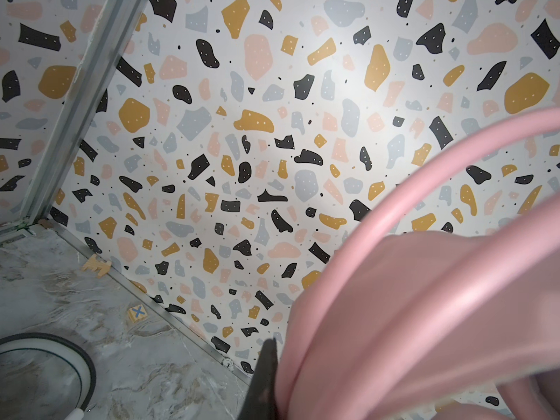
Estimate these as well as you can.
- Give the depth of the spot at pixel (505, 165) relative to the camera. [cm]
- Its depth is about 42.9 cm.
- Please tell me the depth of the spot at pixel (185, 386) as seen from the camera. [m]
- Somewhere near 0.516 m.
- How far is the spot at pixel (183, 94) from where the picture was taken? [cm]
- It's about 46.3 cm away.
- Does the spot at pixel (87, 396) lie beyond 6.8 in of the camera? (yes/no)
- Yes
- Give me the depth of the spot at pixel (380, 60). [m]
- Roughly 0.406 m.
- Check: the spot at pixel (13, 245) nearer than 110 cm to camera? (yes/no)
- Yes
